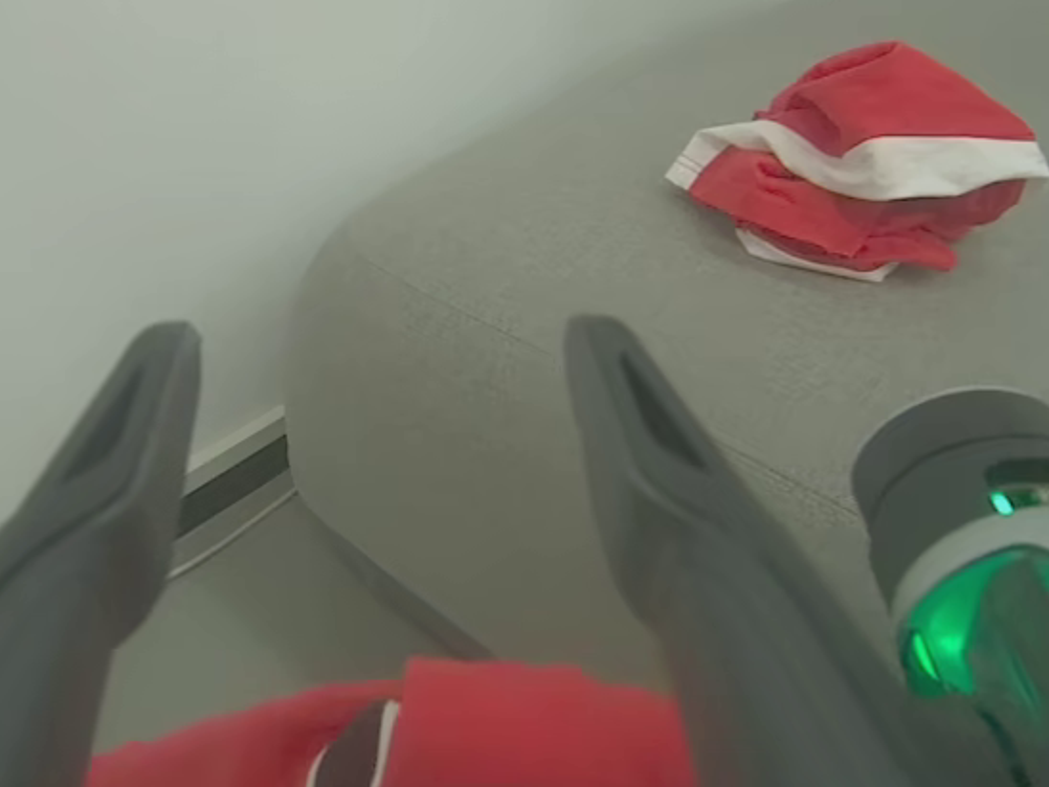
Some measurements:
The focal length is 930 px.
The real-world width of the garment at pixel (887, 156) is close to 13.4 centimeters.
From the viewpoint of this photo, the garment at pixel (887, 156) is 46.3 centimeters away.
